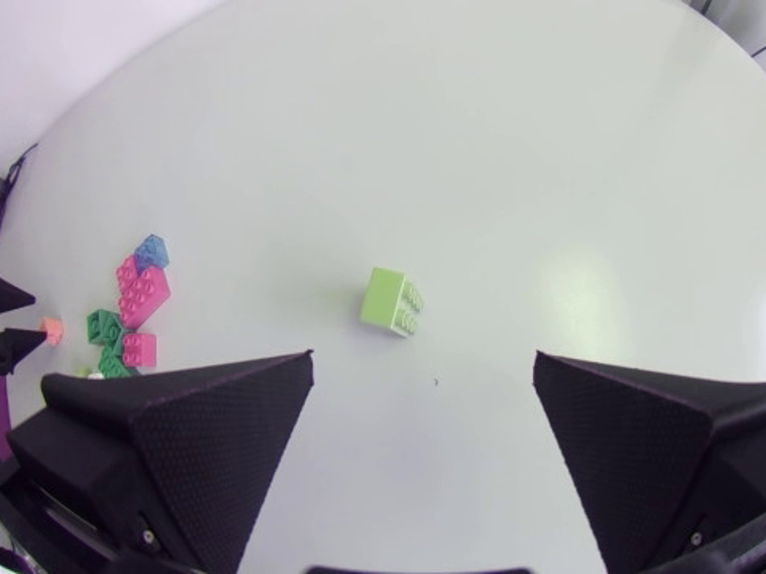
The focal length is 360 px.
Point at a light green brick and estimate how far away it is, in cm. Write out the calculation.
Position in the image: (394, 302)
Opposite edges: (386, 327), (401, 273)
Size in the image = sqrt((401 - 386)^2 + (327 - 273)^2) = 56 px
Physical size: about 3.0 cm
Depth = focal length * physical size / size in the image = 360 * 3.0 / 56 = 19.3 cm
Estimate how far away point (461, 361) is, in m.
0.242
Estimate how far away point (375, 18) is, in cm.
35.0
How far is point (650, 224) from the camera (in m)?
0.253
